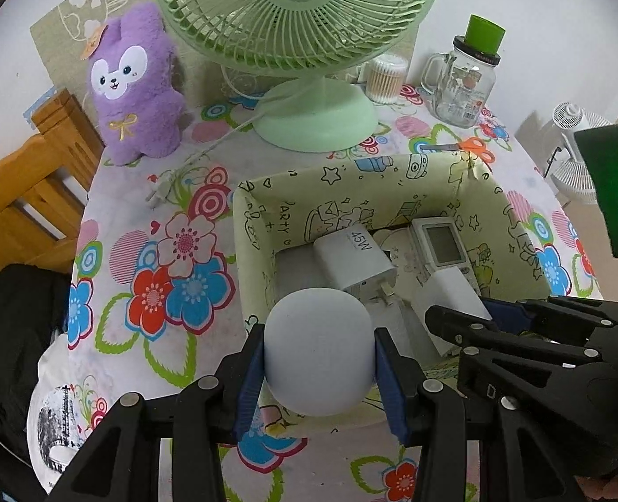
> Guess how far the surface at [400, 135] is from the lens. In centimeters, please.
33.4 centimeters, roughly.
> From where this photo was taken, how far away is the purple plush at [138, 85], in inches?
Maybe 9.2 inches.
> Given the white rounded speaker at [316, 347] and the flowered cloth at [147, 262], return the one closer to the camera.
Closer: the white rounded speaker
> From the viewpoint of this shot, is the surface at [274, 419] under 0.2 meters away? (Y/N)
Y.
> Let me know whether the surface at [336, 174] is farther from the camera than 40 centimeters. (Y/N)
N.
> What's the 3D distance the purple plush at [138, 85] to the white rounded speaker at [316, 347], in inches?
About 13.5 inches apart.
